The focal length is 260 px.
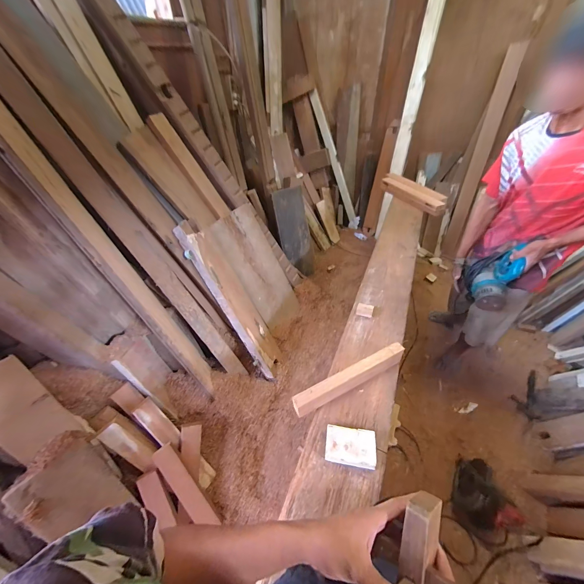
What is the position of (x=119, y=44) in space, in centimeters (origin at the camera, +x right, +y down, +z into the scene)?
(-62.8, -90.3, 94.3)

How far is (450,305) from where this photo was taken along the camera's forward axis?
1567 mm

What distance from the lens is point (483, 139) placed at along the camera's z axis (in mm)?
1995

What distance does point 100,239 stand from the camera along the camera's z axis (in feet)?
2.64

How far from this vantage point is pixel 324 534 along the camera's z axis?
348mm

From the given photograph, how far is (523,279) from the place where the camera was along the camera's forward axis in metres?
1.08

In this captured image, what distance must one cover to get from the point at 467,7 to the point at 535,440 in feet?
8.41

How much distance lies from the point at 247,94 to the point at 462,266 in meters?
1.48

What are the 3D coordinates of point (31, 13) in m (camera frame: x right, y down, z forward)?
(-0.751, -0.803, 0.745)

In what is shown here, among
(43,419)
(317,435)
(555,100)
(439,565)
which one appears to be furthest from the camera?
(555,100)

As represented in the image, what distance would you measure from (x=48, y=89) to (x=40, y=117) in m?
0.12

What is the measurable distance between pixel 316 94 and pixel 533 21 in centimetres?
145.6

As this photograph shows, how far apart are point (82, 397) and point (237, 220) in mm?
903

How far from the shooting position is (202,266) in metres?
1.04

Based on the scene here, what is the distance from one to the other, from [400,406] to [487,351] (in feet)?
2.37

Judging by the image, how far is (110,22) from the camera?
0.91m

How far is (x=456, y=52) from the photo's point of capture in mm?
1832

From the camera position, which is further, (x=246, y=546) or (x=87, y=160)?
(x=87, y=160)

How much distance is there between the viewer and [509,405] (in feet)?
4.46

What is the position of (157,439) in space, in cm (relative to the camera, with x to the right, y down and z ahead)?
(-49.4, 54.5, 95.4)

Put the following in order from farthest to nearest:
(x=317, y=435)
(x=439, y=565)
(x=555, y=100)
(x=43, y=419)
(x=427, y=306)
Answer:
(x=427, y=306) > (x=555, y=100) > (x=43, y=419) > (x=317, y=435) > (x=439, y=565)

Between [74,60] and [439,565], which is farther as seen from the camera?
[74,60]
